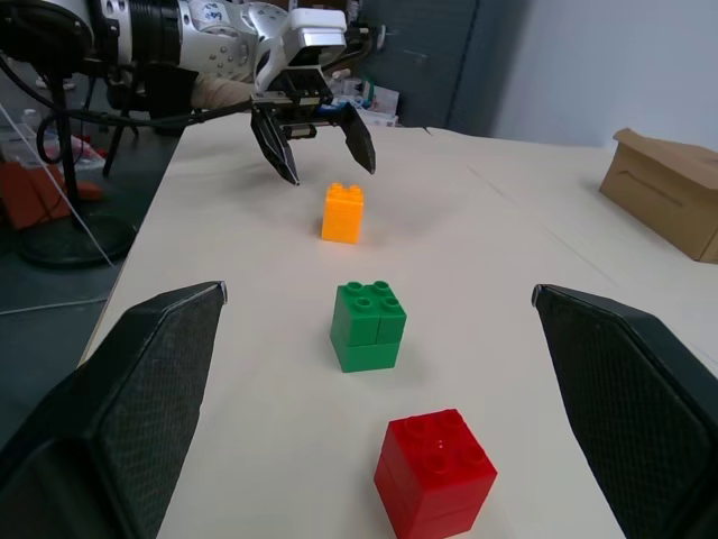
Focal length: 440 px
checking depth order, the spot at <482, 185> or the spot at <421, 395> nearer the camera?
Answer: spot at <421, 395>
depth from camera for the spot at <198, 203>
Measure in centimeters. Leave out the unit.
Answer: 38.4
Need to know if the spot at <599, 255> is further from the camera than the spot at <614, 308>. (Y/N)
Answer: Y
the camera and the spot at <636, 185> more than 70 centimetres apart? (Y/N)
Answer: N
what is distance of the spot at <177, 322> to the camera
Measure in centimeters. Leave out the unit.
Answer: 7.5
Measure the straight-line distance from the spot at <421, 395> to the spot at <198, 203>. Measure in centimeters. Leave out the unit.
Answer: 25.8
